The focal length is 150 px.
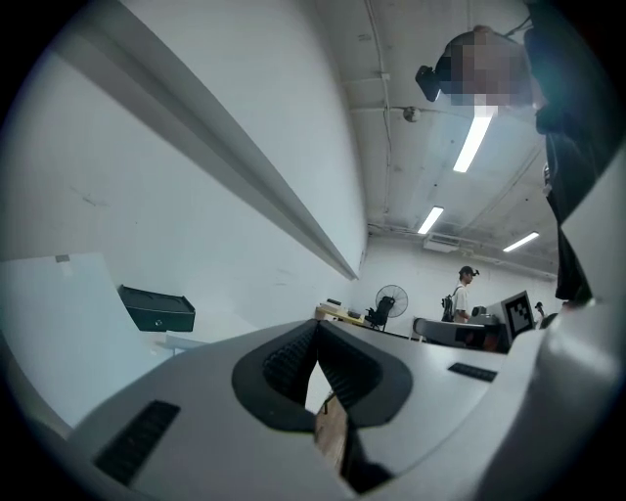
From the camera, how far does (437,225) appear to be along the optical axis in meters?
3.405

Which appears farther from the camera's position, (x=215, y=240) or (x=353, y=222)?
(x=353, y=222)

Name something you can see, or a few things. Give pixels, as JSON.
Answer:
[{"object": "green box", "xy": [157, 307]}, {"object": "person", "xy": [464, 293]}]

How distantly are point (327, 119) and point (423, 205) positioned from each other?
3.131 metres

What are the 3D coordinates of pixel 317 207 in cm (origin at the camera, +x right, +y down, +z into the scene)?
(2.1, -30.8, 105.4)

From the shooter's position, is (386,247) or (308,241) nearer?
(308,241)

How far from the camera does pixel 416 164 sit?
2.047 meters

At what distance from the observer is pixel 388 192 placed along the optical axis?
9.520 feet

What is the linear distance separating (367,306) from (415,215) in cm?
283.7

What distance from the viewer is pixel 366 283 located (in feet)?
13.920

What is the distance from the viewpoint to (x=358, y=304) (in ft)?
13.508

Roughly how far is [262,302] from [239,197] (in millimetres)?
664

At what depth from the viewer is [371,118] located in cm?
147.8

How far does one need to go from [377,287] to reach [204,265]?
4.376m

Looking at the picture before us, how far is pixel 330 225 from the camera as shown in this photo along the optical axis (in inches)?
53.42

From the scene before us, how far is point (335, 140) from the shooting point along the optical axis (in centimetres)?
116.3

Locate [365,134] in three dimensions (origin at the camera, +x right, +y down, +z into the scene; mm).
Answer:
(722, -1644, 1729)

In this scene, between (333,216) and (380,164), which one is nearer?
(333,216)
